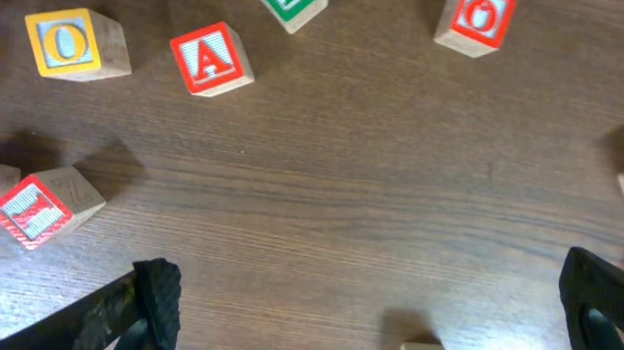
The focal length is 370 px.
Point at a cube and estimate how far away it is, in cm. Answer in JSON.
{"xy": [474, 24], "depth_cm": 19.9}
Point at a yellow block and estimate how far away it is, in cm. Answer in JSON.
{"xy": [48, 24], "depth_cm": 17.9}
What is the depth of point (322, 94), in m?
0.224
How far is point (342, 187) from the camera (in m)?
0.230
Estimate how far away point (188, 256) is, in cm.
22.5
